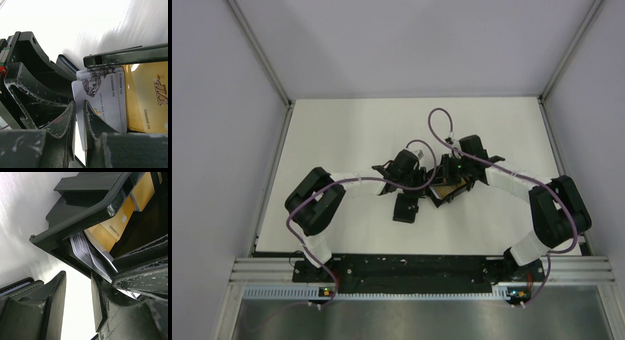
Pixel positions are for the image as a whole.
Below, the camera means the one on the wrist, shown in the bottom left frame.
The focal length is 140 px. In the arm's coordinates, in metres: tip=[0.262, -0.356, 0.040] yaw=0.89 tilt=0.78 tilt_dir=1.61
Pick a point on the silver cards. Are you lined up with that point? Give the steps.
Silver cards: at (86, 253)
Where the gripper would land if lowered straight down: (66, 265)
Error right in the picture ≈ -0.013 m (measured in the arm's xy plane; from this camera angle, the point appears right of the landing spot)
Error up in the picture ≈ 0.036 m
Picture right, in the arm's axes = (cos(yaw), sin(yaw)) = (cos(0.89), sin(0.89)) = (0.629, 0.777)
Picture up, in the arm's axes = (-sin(yaw), cos(yaw)) = (-0.777, 0.629)
Move = error right * picture right + error up * picture up = -0.013 * (0.629, 0.777) + 0.036 * (-0.777, 0.629) = (-0.036, 0.013) m
New position = tip + move = (0.262, -0.356) + (-0.036, 0.013) = (0.226, -0.343) m
Distance to move = sqrt((-0.036)^2 + 0.013^2) = 0.038 m
Lined up (within 0.02 m)? 0.038 >= 0.02, so no
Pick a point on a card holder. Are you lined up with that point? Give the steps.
Card holder: at (16, 285)
Where the gripper would land if lowered straight down: (66, 265)
Error right in the picture ≈ -0.061 m
Error up in the picture ≈ -0.004 m
Picture right, in the arm's axes = (cos(yaw), sin(yaw)) = (cos(0.89), sin(0.89)) = (0.629, 0.777)
Picture up, in the arm's axes = (-sin(yaw), cos(yaw)) = (-0.777, 0.629)
Move = error right * picture right + error up * picture up = -0.061 * (0.629, 0.777) + (-0.004) * (-0.777, 0.629) = (-0.035, -0.050) m
New position = tip + move = (0.262, -0.356) + (-0.035, -0.050) = (0.227, -0.406) m
Distance to move = sqrt((-0.035)^2 + (-0.050)^2) = 0.061 m
Lined up (within 0.02 m)? 0.061 >= 0.02, so no
